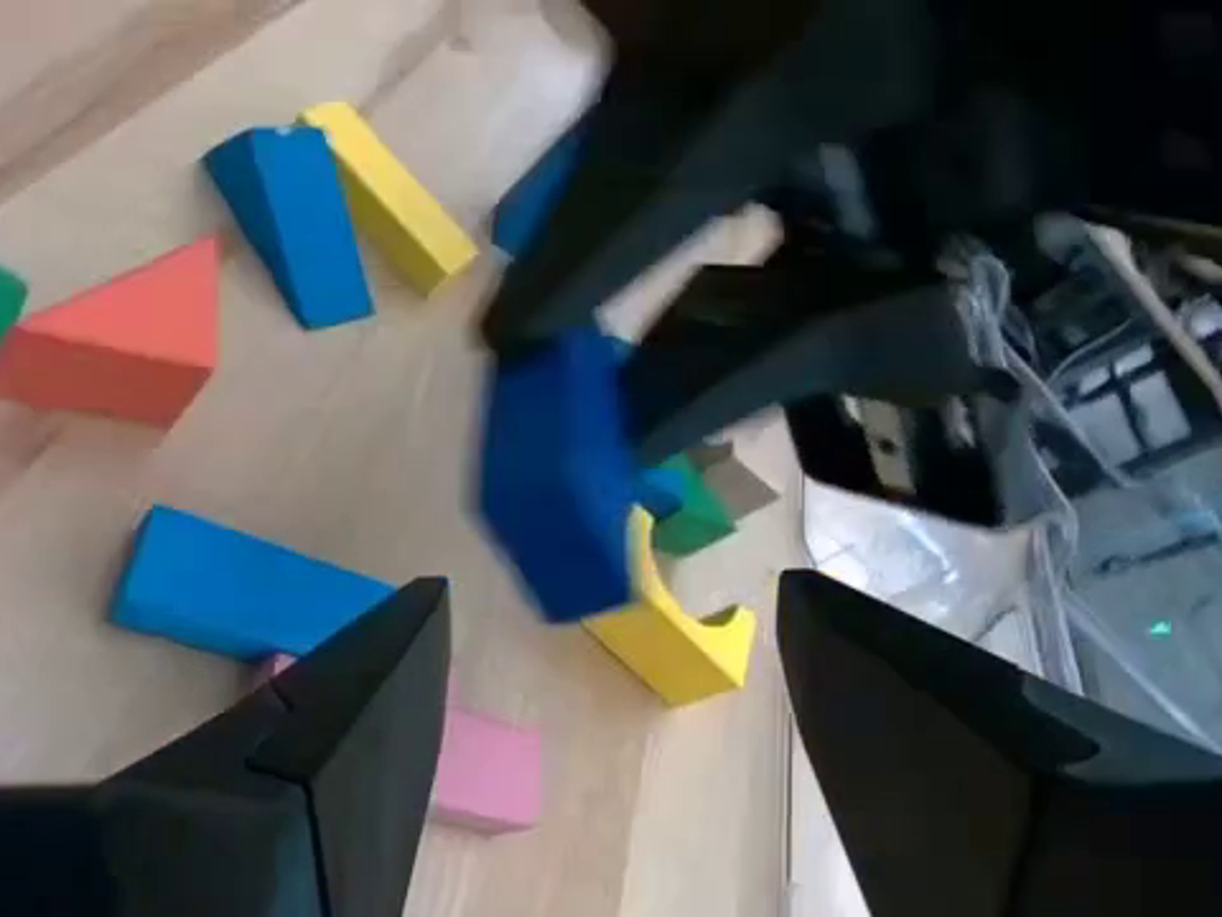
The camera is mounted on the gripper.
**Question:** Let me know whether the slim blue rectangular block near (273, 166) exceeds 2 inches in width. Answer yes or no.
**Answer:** no

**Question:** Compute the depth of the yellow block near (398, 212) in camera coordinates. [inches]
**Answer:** About 11.1 inches from the camera.

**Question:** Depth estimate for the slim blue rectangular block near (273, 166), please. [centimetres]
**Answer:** Estimated at 24.5 centimetres.

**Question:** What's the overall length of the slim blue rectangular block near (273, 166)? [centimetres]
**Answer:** I'd put the slim blue rectangular block near (273, 166) at 6.2 centimetres.

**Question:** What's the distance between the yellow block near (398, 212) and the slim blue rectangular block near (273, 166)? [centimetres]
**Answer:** I'd say 4.8 centimetres.

